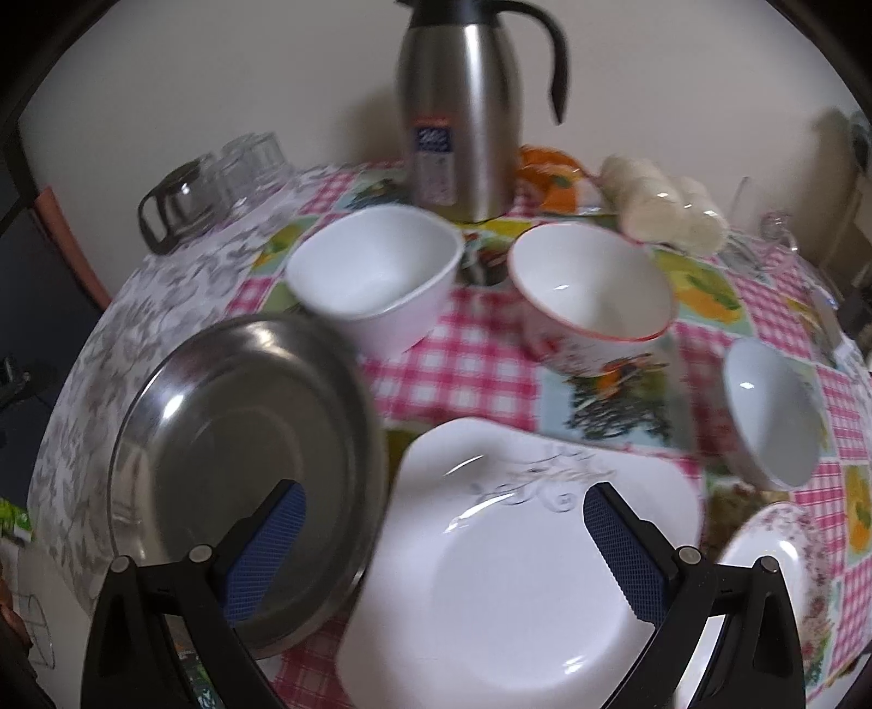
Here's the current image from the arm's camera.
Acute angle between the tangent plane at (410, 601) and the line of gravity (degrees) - 49°
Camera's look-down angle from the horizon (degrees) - 54°
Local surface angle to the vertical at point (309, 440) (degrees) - 89°
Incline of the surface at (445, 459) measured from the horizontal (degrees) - 25°
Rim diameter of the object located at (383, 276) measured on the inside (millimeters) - 106 millimeters
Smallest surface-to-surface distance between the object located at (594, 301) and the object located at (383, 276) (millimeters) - 30 millimeters
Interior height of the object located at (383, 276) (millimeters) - 61 millimeters
